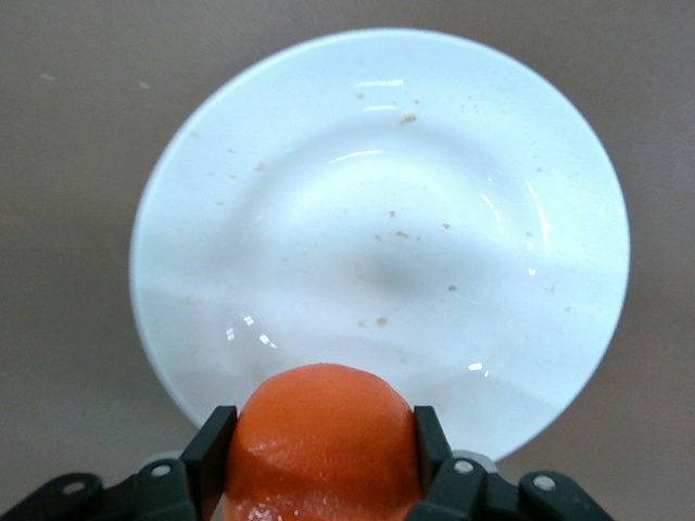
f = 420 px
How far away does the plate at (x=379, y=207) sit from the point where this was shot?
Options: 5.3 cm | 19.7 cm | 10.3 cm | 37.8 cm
19.7 cm
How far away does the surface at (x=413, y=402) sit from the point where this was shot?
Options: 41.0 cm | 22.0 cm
22.0 cm
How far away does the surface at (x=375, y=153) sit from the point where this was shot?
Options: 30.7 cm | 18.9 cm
18.9 cm
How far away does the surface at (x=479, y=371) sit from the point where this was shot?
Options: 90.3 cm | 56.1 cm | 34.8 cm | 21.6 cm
21.6 cm
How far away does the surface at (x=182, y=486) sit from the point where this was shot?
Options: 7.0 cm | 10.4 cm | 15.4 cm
10.4 cm
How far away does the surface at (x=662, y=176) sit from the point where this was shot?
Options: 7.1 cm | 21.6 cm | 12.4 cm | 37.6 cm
21.6 cm
